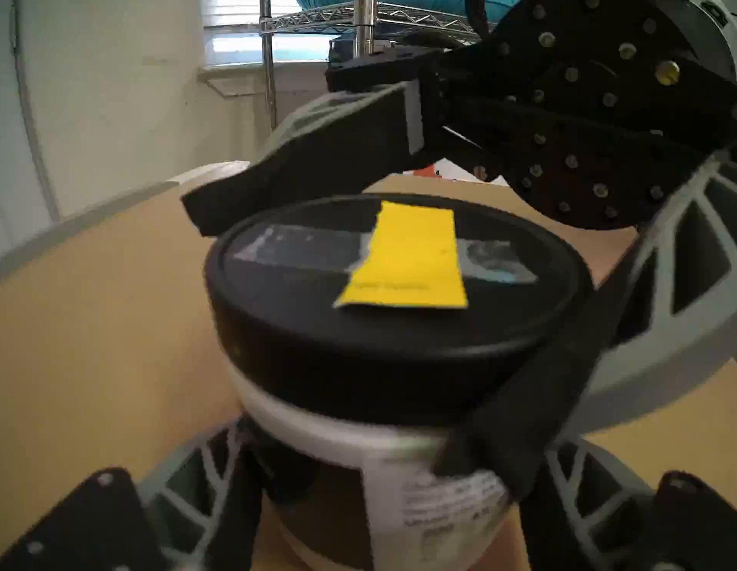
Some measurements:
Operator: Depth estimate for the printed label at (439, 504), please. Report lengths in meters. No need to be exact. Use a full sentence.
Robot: From the lens, the printed label at (439, 504) is about 0.06 m away.
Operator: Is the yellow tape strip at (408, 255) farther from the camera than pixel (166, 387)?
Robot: no
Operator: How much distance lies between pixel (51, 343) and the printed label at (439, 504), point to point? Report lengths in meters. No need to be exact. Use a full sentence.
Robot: The direct distance between pixel (51, 343) and the printed label at (439, 504) works out to 0.20 m.
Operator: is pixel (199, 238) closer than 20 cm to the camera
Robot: no
